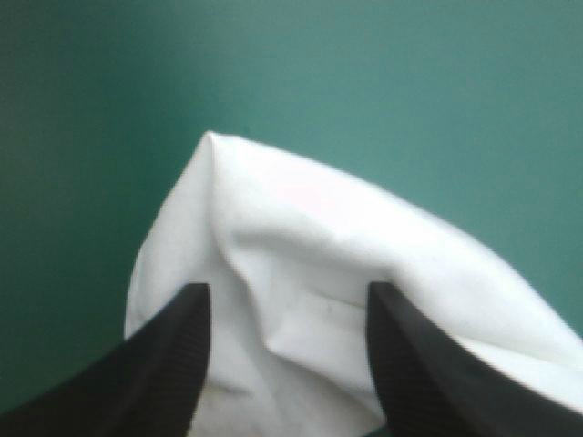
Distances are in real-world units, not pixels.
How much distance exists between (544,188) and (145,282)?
129 mm

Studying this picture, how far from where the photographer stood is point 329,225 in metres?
0.11

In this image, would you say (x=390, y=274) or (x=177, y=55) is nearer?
(x=390, y=274)

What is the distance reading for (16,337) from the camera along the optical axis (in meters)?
0.15

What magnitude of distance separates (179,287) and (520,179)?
0.376 feet

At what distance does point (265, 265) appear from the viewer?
118 millimetres

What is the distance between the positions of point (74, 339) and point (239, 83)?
104 millimetres

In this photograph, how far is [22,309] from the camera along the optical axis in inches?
6.10

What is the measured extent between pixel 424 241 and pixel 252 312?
0.05 metres

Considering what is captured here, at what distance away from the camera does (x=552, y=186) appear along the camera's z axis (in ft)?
0.49

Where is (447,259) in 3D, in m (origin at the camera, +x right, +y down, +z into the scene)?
(0.040, 0.016, 0.114)

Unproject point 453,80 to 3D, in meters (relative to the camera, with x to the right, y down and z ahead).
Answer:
(0.057, -0.040, 0.155)

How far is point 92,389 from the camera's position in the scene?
0.232 feet

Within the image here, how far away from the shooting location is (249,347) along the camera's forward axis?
129 mm

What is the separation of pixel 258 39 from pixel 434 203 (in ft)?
0.27

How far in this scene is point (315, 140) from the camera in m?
0.15

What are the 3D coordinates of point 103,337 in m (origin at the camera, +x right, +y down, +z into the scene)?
(-0.062, 0.047, 0.152)

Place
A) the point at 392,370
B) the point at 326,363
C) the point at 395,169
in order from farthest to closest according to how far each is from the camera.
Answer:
the point at 395,169, the point at 326,363, the point at 392,370

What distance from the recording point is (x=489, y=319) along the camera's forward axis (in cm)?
11.6

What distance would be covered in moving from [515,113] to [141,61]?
0.428ft

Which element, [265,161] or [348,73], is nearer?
[265,161]

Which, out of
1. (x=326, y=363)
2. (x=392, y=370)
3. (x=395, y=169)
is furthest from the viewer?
(x=395, y=169)

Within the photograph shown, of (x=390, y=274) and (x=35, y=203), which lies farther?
(x=35, y=203)
